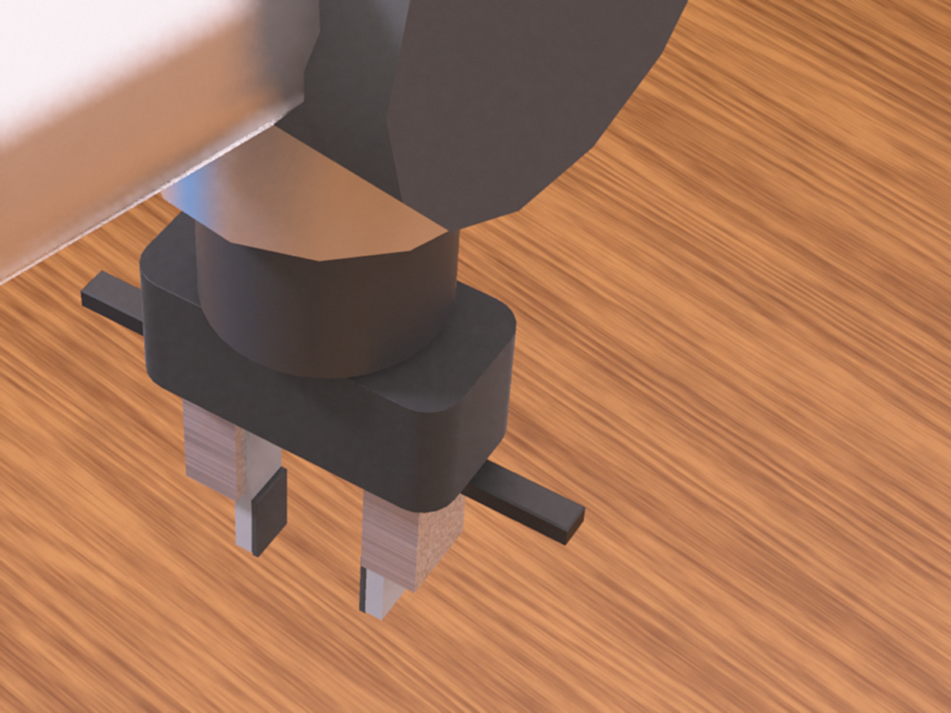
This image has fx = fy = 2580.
Q1. depth of pixel (15, 299)
Reply in plain English.
A1. The estimated depth of pixel (15, 299) from the camera is 1.98 m.

Q2. depth of pixel (524, 311)
Reply in plain English.
A2. The estimated depth of pixel (524, 311) from the camera is 2.00 m.

Q3. depth of pixel (204, 415)
Reply in plain English.
A3. The estimated depth of pixel (204, 415) from the camera is 0.60 m.

Q4. depth of pixel (383, 581)
Reply in plain English.
A4. The estimated depth of pixel (383, 581) from the camera is 0.61 m.

Q5. depth of pixel (738, 572)
Reply in plain English.
A5. The estimated depth of pixel (738, 572) from the camera is 1.84 m.

